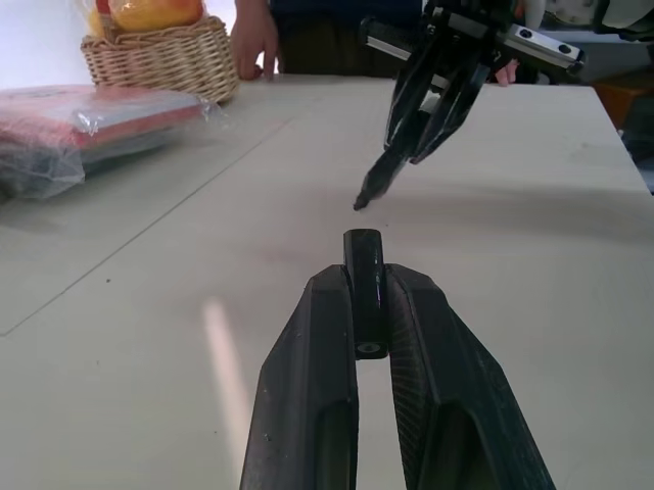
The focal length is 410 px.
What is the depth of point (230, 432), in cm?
17.8
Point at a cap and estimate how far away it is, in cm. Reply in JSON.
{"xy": [365, 267], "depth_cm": 9.4}
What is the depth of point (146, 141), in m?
0.412
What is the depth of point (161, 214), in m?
0.345
